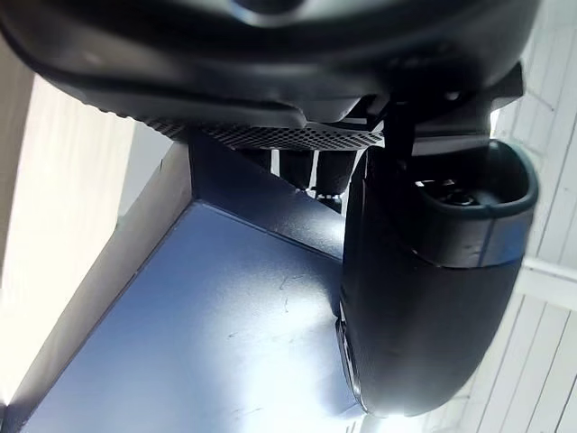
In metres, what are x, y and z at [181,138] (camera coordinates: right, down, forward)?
(-0.033, -0.026, 0.076)

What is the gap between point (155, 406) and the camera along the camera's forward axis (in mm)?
101

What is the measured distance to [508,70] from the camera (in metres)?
0.048

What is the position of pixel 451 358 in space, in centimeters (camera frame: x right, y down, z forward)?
(3.4, 2.9, 6.1)

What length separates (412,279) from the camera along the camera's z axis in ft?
0.160

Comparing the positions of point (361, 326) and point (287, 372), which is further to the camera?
point (287, 372)

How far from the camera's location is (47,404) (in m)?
0.084

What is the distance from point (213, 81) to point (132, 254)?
0.048 meters

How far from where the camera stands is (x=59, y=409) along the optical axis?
0.280 ft

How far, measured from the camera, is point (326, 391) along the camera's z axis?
13.3cm

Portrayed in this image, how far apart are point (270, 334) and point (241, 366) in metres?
0.021

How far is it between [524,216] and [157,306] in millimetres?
83

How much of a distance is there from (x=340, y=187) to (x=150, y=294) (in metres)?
0.098

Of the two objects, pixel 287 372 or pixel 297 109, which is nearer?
pixel 297 109

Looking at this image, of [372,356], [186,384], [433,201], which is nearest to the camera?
[433,201]

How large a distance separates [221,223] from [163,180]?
0.091 feet

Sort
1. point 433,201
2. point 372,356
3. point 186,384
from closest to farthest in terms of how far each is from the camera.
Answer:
1. point 433,201
2. point 372,356
3. point 186,384

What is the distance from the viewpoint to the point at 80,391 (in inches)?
3.30

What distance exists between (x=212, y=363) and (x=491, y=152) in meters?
0.101

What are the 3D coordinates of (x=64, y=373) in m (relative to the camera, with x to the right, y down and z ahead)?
(-0.069, 0.042, 0.079)

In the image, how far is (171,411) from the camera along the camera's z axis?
0.349 feet

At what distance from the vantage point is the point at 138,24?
0.126ft
